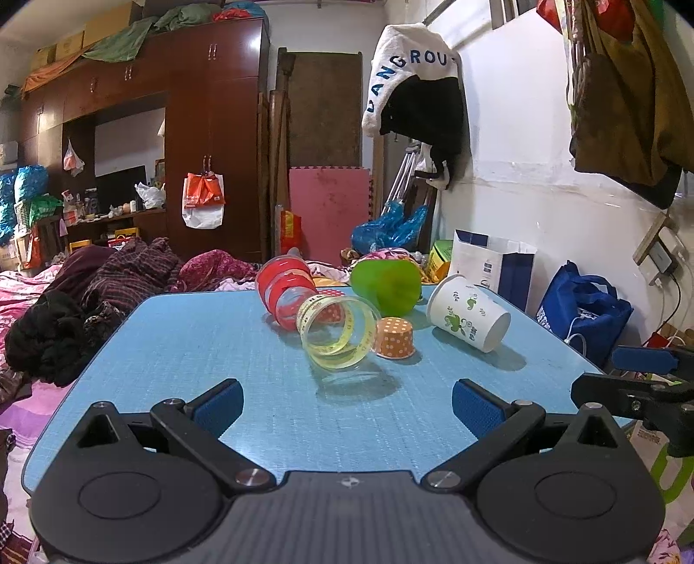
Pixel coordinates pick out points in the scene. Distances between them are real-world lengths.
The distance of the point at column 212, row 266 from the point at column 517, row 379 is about 1.18 m.
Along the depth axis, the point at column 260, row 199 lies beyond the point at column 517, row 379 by 2.02 m.
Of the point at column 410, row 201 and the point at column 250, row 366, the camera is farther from the point at column 410, row 201.
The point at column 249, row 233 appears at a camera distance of 2.36 m.
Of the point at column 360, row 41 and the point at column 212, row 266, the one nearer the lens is the point at column 212, row 266.
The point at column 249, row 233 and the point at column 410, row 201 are 1.25 m apart.
